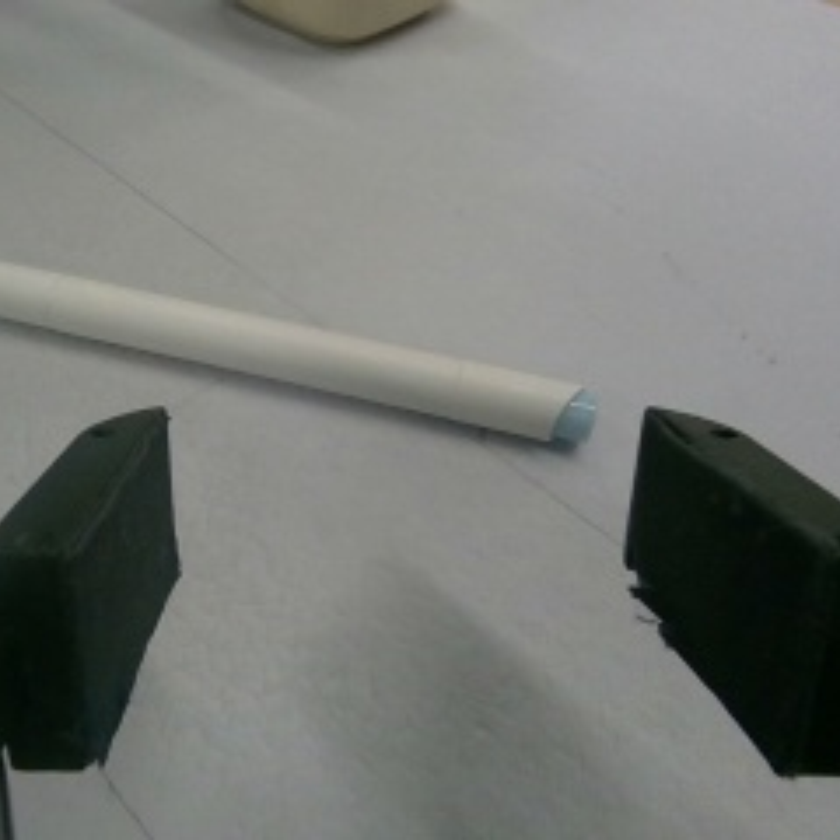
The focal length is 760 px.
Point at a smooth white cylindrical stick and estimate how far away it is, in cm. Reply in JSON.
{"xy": [481, 393], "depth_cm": 15.5}
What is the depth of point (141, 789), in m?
0.114
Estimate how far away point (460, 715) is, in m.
0.123
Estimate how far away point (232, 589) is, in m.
0.136
